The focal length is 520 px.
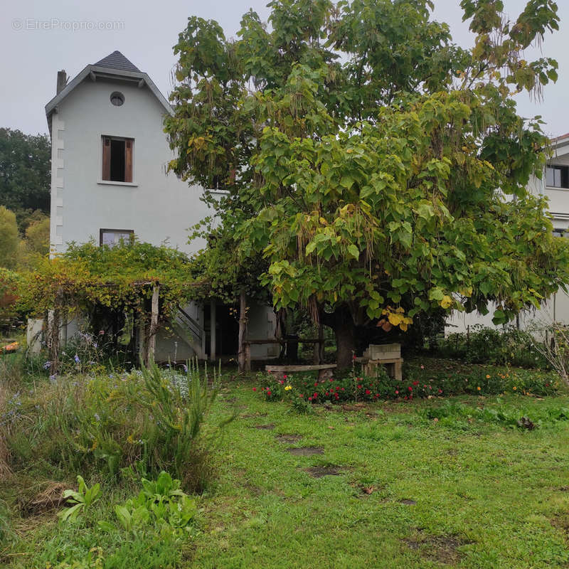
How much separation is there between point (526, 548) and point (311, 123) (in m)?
7.11

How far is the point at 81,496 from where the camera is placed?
4.00 metres

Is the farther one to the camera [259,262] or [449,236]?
[259,262]

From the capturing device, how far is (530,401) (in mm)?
9016

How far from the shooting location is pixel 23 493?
420cm

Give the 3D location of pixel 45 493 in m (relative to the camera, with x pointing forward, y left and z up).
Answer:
(4.12, 1.90, -1.67)

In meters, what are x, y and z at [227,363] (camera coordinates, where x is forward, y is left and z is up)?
(15.25, 1.67, -2.32)

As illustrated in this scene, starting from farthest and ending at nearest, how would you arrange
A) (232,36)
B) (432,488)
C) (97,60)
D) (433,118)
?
1. (97,60)
2. (232,36)
3. (433,118)
4. (432,488)

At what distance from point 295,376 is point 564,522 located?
7.89 meters

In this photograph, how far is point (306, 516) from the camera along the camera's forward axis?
13.3 ft

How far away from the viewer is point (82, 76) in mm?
14195

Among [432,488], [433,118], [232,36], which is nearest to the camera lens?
[432,488]

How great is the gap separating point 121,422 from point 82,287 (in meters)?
7.20

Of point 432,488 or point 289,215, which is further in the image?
point 289,215

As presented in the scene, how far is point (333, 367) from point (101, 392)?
5993mm

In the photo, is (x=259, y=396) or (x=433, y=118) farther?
(x=259, y=396)

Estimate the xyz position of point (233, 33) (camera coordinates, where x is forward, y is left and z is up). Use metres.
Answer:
(11.09, 1.09, 5.37)

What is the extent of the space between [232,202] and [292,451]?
706 centimetres

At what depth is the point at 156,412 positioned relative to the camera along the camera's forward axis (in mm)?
4648

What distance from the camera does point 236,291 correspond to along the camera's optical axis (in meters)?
12.9

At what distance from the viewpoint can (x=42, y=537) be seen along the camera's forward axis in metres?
3.63

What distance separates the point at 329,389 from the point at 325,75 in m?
5.59

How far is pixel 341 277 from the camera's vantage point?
7801mm
